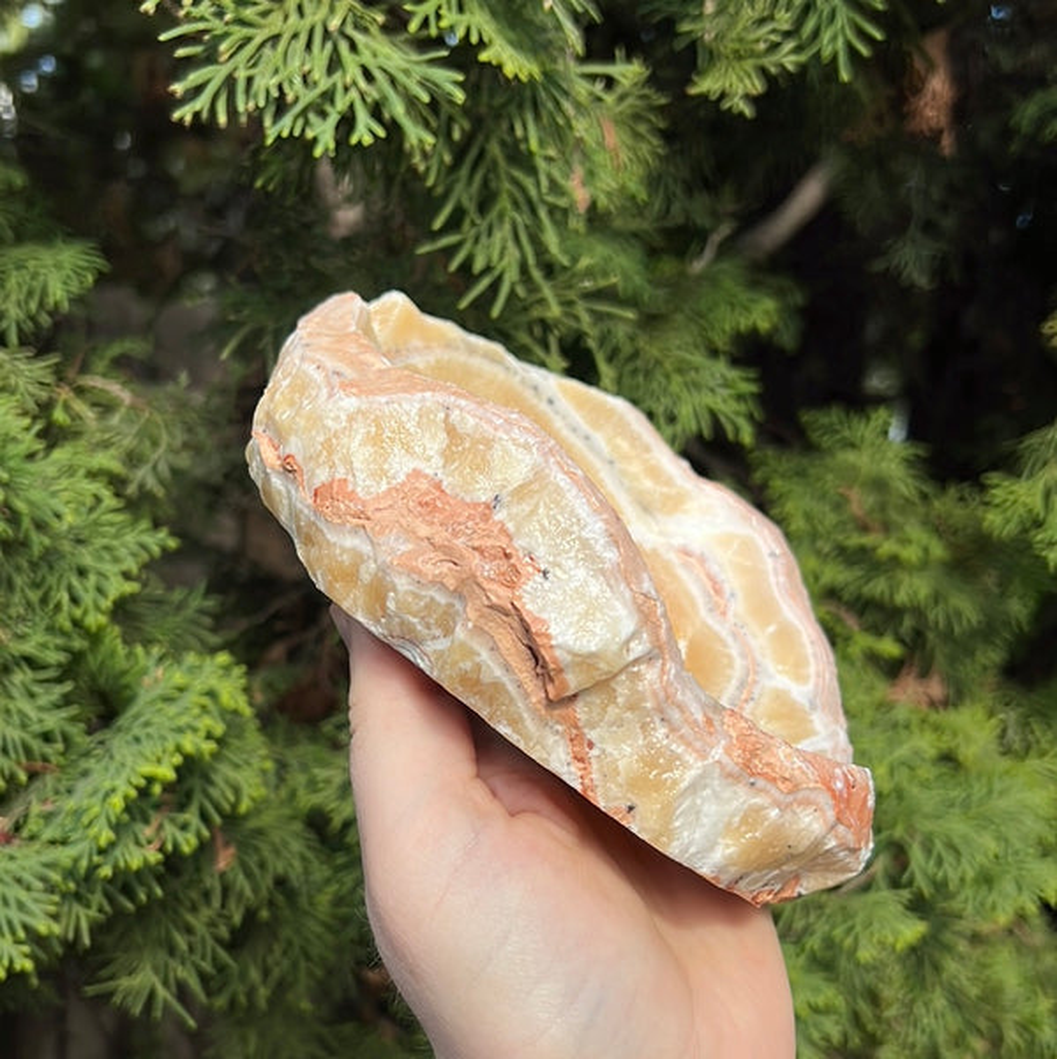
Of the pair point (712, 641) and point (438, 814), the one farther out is point (712, 641).
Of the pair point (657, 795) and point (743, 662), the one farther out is point (743, 662).
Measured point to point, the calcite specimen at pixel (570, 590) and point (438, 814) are 0.060 meters apart.
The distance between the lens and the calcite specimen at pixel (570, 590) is 0.331 meters.
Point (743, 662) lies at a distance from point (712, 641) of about 0.010 meters.
